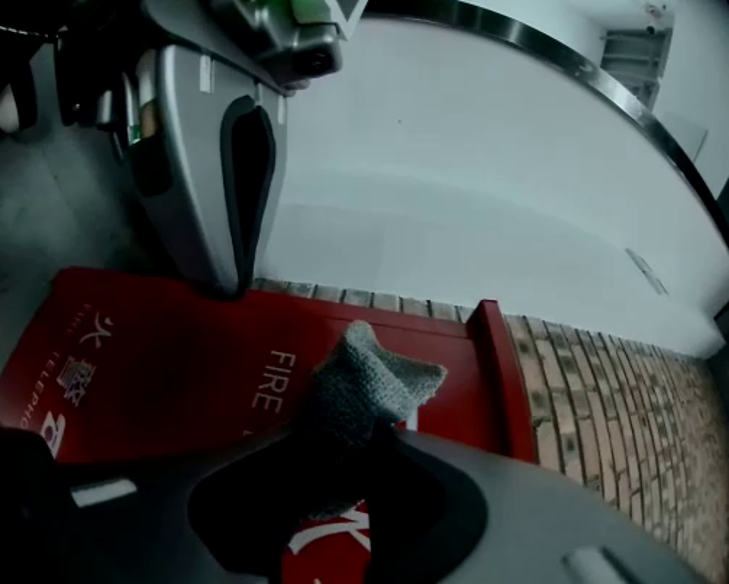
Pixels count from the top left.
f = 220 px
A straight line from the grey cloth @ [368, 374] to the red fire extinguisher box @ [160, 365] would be 14.9 centimeters long.
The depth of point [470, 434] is 10.5 centimeters.
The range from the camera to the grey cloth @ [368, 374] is 9.3 centimeters.
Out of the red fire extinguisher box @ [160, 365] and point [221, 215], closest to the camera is point [221, 215].
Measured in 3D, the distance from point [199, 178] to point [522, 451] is 19.4 centimeters.
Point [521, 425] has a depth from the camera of 10.0 centimeters.
